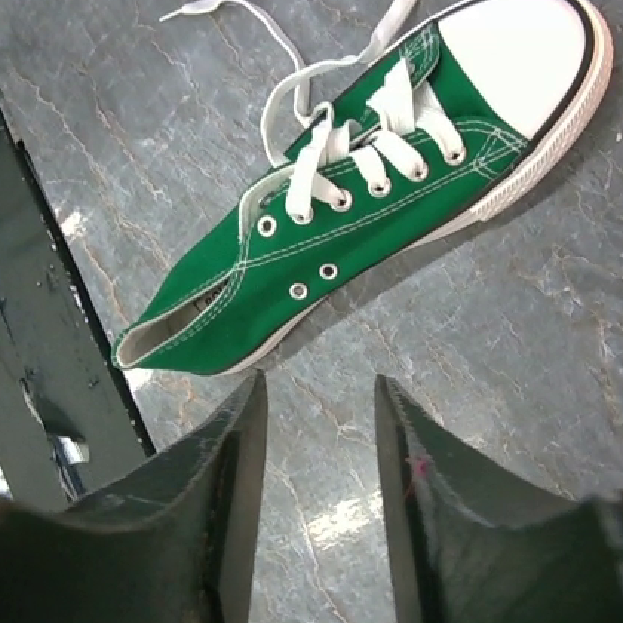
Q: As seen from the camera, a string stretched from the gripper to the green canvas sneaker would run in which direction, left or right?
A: right
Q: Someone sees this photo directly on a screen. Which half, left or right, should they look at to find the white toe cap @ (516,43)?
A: right
